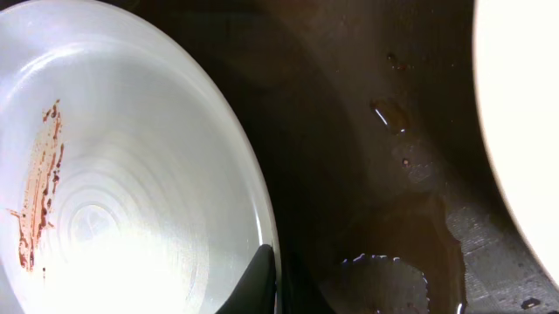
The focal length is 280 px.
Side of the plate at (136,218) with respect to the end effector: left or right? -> left
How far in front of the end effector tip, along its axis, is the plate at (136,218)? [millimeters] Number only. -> 28
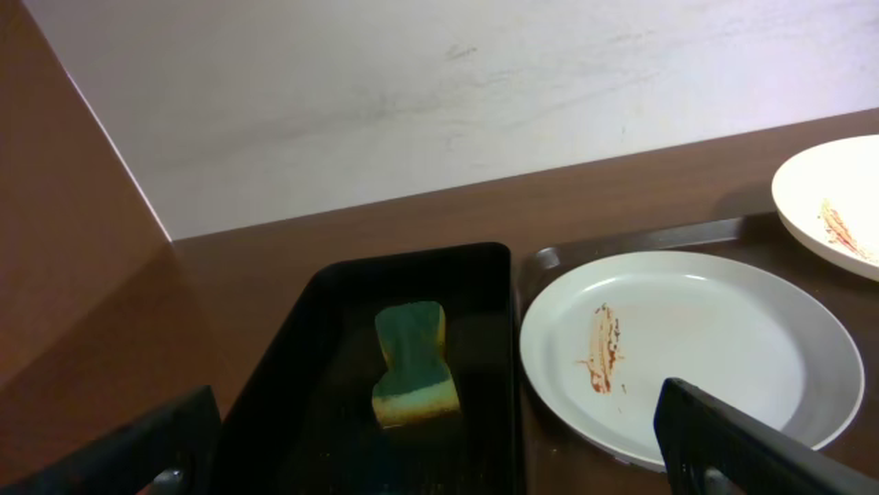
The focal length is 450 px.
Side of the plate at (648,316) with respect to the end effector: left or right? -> right
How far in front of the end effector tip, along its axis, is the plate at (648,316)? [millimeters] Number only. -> 206
